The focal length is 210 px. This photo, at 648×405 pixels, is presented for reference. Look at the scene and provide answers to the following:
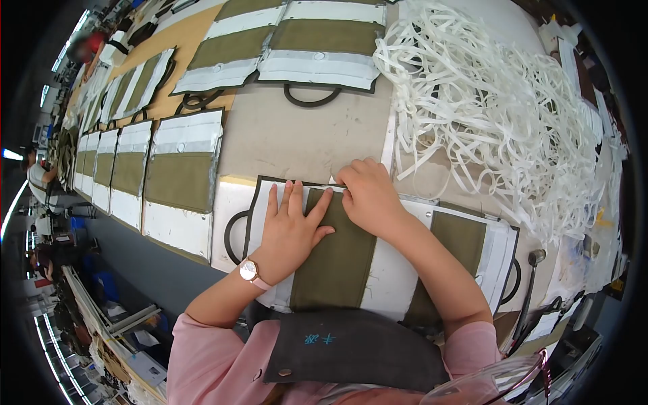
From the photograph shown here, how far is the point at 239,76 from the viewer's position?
34.5 cm

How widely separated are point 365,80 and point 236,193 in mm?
318

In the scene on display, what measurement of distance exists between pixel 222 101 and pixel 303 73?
0.609 ft

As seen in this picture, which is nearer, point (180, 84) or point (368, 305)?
point (368, 305)

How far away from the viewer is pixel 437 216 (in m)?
0.313

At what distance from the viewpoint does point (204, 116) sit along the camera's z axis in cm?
36.4

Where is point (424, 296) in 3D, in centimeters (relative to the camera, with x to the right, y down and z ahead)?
(18.7, 15.8, 31.0)

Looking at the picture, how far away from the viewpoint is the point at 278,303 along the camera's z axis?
0.346 metres

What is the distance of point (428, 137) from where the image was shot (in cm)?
31.8

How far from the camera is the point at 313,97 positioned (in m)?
0.336

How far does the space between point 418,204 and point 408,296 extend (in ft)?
0.527

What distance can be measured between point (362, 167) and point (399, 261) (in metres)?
0.166

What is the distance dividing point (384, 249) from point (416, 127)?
0.211m

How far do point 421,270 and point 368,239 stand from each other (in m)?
0.101

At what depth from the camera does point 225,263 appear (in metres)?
0.371

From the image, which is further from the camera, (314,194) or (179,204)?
(179,204)

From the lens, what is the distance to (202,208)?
14.55 inches

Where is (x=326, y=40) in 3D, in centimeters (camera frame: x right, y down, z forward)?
(1.6, -35.0, 33.2)

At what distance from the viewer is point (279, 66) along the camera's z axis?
1.131ft

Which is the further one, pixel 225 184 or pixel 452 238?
pixel 225 184

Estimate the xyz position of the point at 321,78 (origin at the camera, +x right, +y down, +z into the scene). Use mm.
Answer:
(5, -238, 331)
